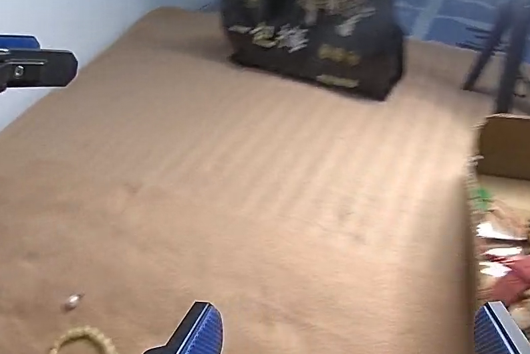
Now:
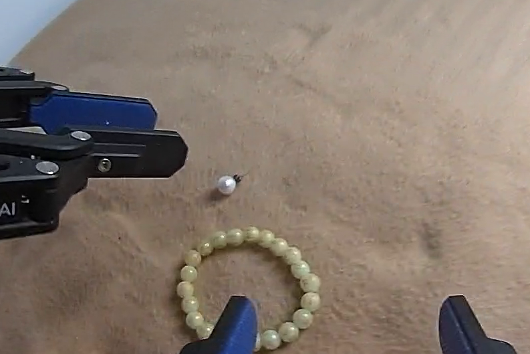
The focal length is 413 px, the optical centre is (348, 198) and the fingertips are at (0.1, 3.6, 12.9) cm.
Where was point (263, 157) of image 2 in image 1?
[94, 282]
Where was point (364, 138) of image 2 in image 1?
[150, 266]
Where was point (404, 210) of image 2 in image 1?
[169, 313]
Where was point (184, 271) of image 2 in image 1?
[52, 351]
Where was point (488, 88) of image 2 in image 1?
[234, 222]
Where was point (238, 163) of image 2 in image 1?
[81, 286]
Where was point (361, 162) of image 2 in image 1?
[147, 283]
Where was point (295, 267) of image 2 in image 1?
[107, 348]
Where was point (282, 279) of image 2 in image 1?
out of view
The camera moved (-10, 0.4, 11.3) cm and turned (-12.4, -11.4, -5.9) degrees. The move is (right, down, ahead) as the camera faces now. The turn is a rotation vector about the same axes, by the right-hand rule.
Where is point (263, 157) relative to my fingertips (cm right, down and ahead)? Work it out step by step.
Match in image 1: (94, 282)
Lens distortion: too large to triangulate
Depth by eye: about 20.0 cm
Right of the camera = (x - centre x) * depth / focal length = (263 - 348) * 20.0 / 413 = -4.1 cm
Down from the camera = (y - centre y) * depth / focal length = (157 - 198) * 20.0 / 413 = -2.0 cm
Offset = (right, down, depth) - fingertips = (-4.1, -2.0, 20.0) - (0.1, 3.6, 12.9) = (-4.2, -5.6, 7.1) cm
Between the fingers? no
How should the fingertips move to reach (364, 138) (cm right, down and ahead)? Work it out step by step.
Match in image 1: (150, 266)
Lens distortion: too large to triangulate
Depth by eye: about 20.0 cm
Right of the camera = (x - centre x) * depth / focal length = (364 - 348) * 20.0 / 413 = 0.8 cm
Down from the camera = (y - centre y) * depth / focal length = (138 - 198) * 20.0 / 413 = -2.9 cm
Offset = (right, down, depth) - fingertips = (0.8, -2.9, 20.0) - (0.1, 3.6, 12.9) = (0.7, -6.5, 7.1) cm
Between the fingers? no
